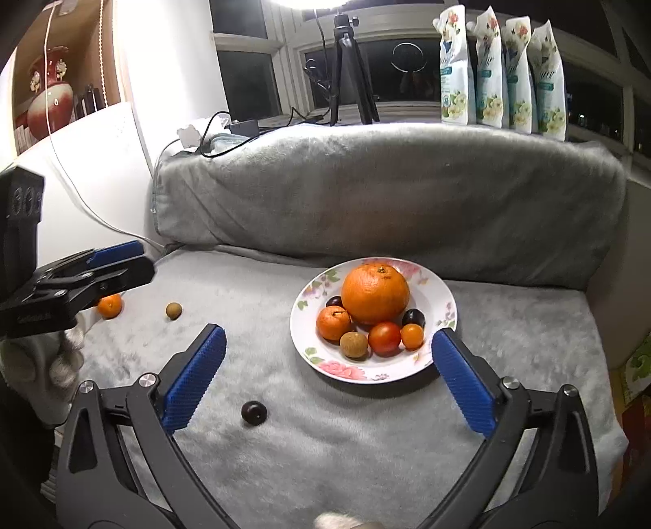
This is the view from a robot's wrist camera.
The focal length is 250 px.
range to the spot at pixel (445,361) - 9.0 centimeters
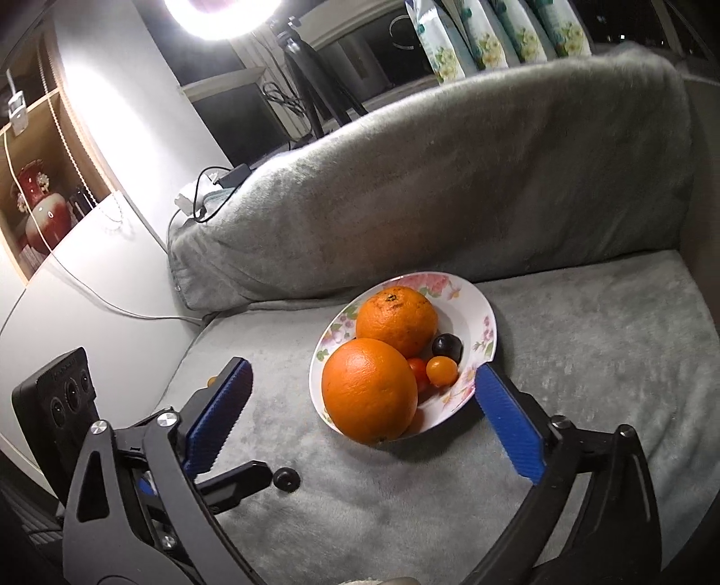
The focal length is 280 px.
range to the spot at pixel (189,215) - 48.9 centimeters
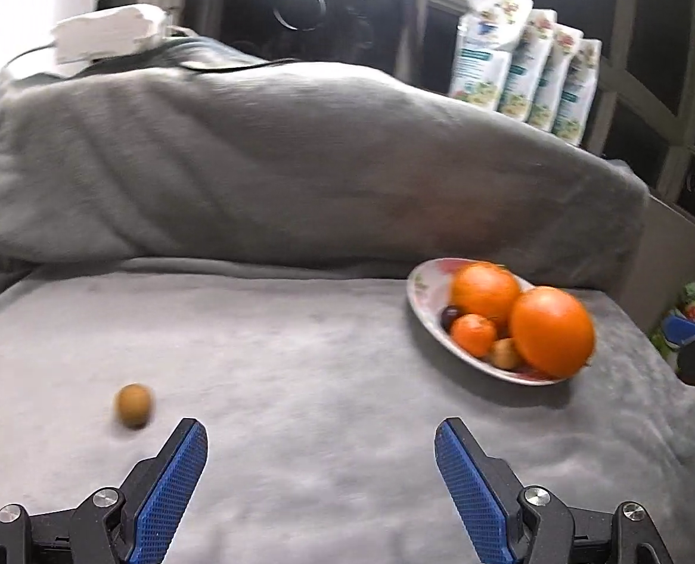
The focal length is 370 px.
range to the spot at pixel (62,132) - 23.5 centimeters
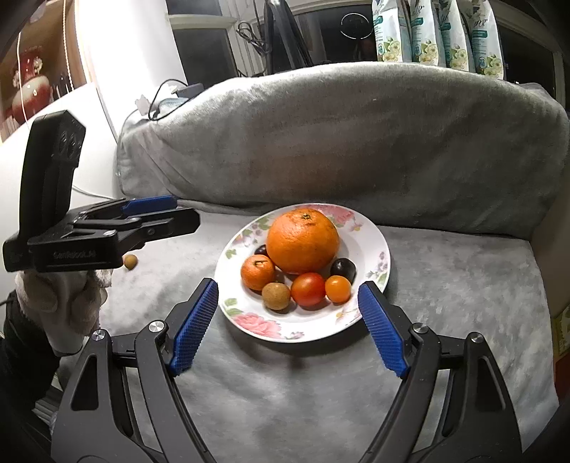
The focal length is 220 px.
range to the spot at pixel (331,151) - 22.6 centimeters
